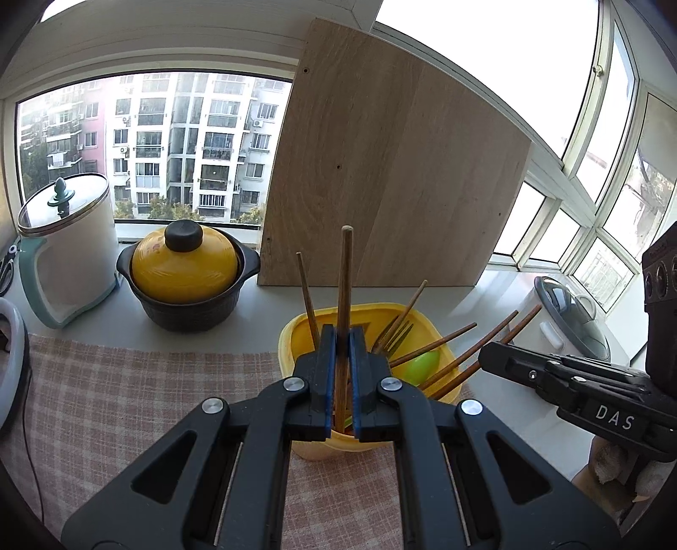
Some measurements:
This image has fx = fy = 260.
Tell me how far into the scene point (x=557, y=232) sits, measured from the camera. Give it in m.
0.982 meters.
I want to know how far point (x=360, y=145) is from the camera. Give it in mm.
341 millimeters.
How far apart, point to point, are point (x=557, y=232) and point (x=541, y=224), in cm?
40.0 centimeters.
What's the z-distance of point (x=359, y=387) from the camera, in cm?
7.7 centimeters.
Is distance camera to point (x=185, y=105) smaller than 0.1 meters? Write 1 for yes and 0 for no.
0
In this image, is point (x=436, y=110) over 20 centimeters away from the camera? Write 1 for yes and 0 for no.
1
